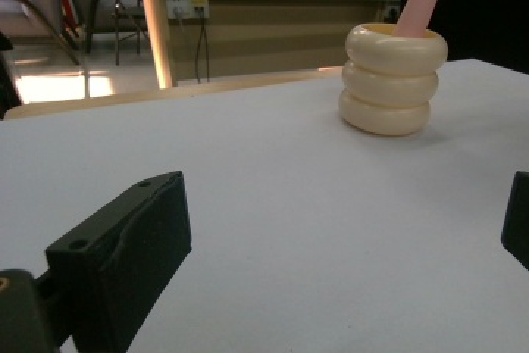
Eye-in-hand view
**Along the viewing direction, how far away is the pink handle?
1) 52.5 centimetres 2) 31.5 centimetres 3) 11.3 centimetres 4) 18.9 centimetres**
2

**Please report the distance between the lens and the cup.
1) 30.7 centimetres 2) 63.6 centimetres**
1

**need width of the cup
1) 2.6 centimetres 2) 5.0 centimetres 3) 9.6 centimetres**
3

